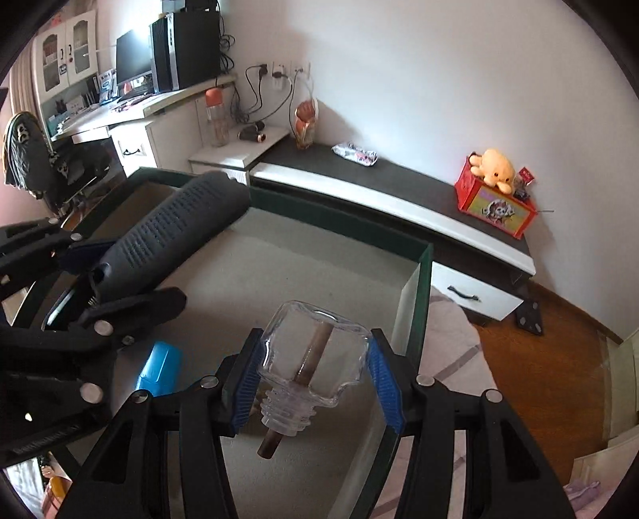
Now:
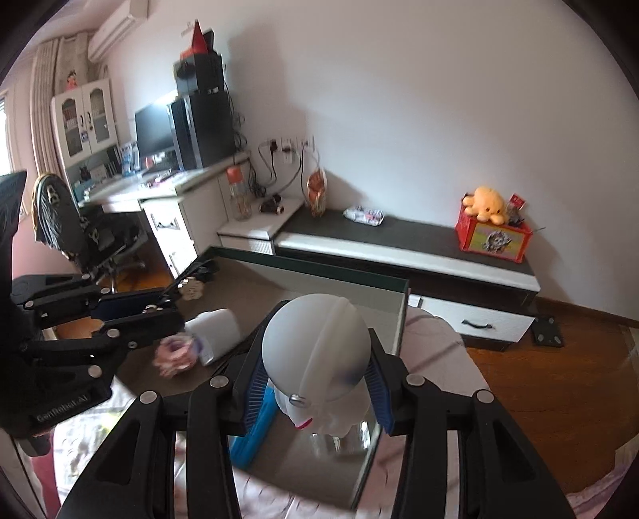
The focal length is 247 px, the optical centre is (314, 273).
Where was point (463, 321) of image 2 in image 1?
[449, 288]
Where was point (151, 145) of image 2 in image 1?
[130, 70]
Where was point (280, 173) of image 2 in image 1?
[266, 99]
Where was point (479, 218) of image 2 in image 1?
[486, 181]
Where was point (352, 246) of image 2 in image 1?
[338, 185]
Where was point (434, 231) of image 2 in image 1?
[431, 184]
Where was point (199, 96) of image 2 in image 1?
[185, 14]
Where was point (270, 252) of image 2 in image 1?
[244, 182]
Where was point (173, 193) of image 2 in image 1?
[141, 115]
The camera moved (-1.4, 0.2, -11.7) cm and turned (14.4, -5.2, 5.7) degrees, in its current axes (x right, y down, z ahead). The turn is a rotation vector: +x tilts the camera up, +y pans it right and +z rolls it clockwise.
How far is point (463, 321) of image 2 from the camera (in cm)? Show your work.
Match in image 1: (449, 288)
Lens distortion: too large to triangulate
Depth ≈ 92.8 cm
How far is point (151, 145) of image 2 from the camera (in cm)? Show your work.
Match in image 1: (130, 70)
Lens distortion: too large to triangulate
Depth ≈ 117.3 cm
